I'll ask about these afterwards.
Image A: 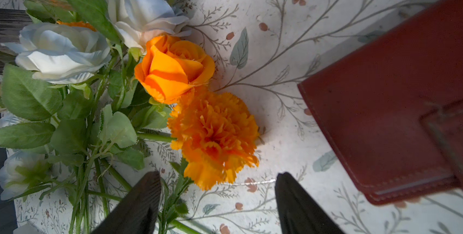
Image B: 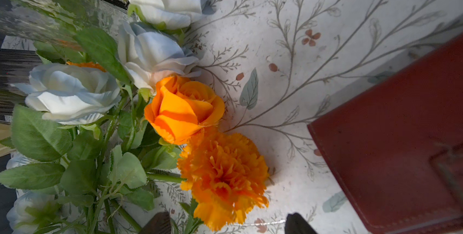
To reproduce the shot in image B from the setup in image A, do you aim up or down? Up.
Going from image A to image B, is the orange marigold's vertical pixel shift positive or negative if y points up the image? Negative.
